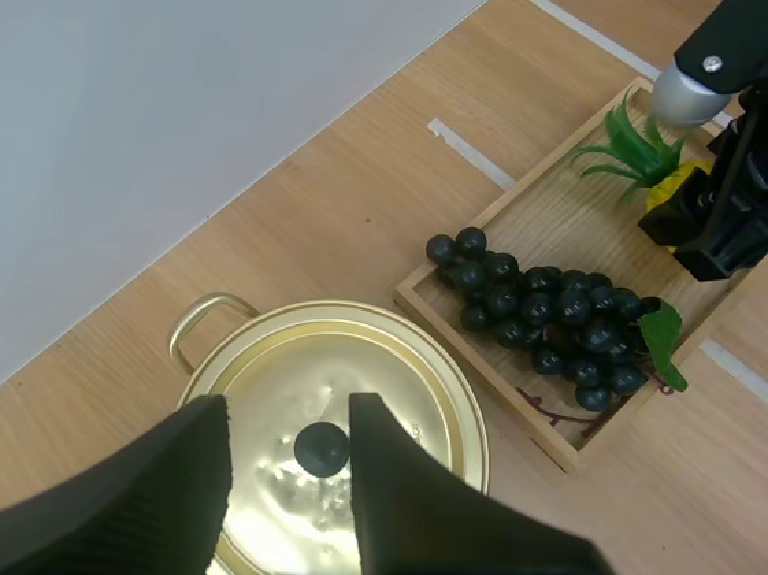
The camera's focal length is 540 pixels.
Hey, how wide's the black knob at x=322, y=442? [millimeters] 26 mm.
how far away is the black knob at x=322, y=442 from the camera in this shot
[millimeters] 258 mm.
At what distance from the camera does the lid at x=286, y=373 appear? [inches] 11.9 in.
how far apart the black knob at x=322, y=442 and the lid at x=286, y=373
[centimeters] 5.6 cm.
